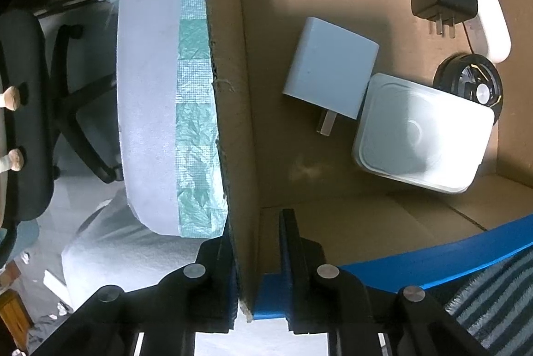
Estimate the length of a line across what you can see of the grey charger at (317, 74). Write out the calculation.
Physical size ≈ 4.6 cm
Edge pixels: (290, 66), (365, 90)
Size in the image = sqrt((365 - 290)^2 + (90 - 66)^2) = 79 px
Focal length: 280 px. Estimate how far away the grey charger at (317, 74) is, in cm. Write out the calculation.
Depth = focal length * physical size / size in the image = 280 * 4.6 / 79 = 16.3 cm
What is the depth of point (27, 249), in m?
0.991
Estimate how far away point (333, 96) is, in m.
0.156
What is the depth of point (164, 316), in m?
0.060
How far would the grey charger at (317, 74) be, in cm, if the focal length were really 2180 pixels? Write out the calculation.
Depth = focal length * physical size / size in the image = 2180 * 4.6 / 79 = 126.9 cm
